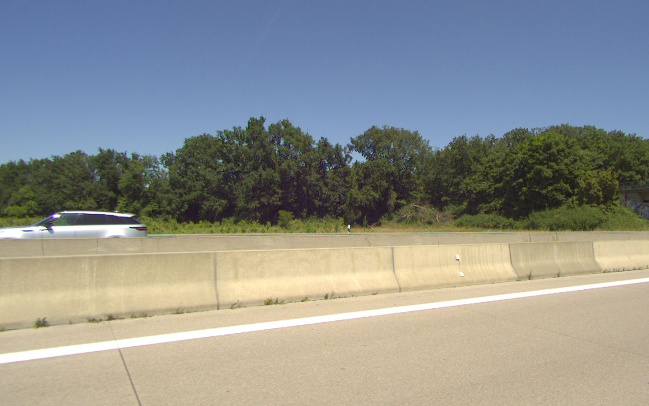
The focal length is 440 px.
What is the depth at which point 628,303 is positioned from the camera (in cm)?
737

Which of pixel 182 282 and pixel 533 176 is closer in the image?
pixel 182 282

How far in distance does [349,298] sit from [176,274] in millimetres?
2798

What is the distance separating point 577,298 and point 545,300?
64 centimetres

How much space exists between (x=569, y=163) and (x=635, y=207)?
11200 mm

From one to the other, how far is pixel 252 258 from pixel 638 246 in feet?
41.3

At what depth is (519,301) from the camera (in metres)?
7.25

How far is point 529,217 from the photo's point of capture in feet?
224

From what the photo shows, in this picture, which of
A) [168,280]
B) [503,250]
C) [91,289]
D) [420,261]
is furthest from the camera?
[503,250]

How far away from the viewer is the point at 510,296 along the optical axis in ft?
25.4

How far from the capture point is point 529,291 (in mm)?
8288

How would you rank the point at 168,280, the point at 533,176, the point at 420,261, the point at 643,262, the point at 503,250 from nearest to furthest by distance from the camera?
the point at 168,280
the point at 420,261
the point at 503,250
the point at 643,262
the point at 533,176

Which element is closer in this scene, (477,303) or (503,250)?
(477,303)

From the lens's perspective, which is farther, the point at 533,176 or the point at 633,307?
the point at 533,176

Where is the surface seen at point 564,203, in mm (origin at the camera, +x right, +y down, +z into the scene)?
(36077, 179, 66056)

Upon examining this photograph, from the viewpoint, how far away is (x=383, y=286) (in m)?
8.10

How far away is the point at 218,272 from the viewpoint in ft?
21.9

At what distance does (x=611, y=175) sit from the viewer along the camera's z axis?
76.5 m

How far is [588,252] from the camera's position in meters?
12.1

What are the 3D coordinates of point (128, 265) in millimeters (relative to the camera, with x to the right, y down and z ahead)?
(-2738, 835, 6055)

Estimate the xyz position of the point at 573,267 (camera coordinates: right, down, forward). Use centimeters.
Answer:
(644, 160, 1134)

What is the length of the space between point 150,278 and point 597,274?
10114 millimetres

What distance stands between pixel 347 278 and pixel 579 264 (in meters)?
7.27
